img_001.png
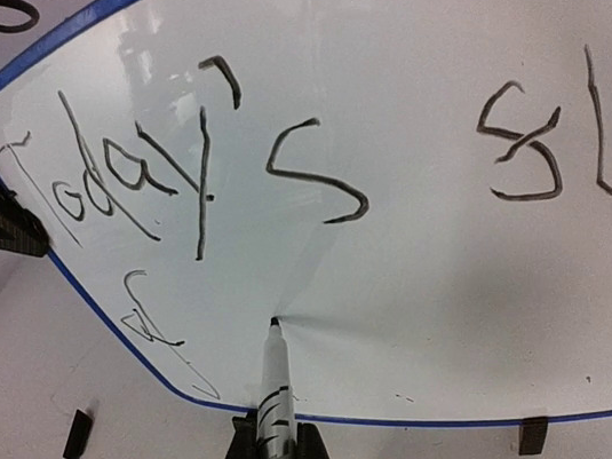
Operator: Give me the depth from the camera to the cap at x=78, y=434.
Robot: 240mm
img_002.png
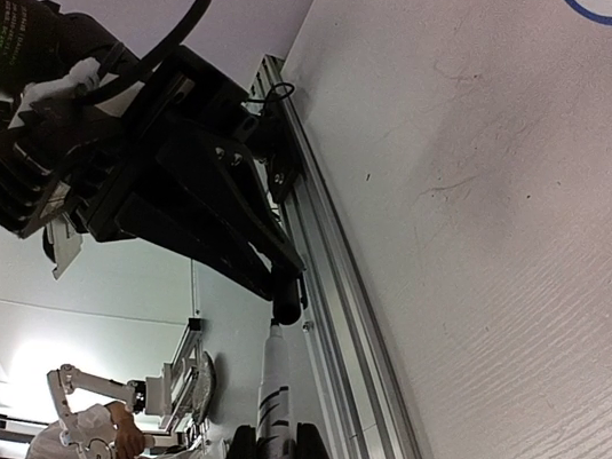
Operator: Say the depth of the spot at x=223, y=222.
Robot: 165mm
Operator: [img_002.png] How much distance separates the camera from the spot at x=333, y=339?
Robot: 351mm
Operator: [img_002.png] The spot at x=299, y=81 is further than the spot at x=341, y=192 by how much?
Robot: 156mm
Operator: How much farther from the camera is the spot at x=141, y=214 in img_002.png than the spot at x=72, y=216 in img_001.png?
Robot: 23mm
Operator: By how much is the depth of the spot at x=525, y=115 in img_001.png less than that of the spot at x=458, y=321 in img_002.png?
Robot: 164mm
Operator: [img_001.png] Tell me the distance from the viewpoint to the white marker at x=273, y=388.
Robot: 106mm
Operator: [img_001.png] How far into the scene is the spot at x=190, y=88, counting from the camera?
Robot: 92mm
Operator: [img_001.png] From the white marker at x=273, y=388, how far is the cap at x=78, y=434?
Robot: 241mm
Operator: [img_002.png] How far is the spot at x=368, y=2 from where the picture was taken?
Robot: 403mm
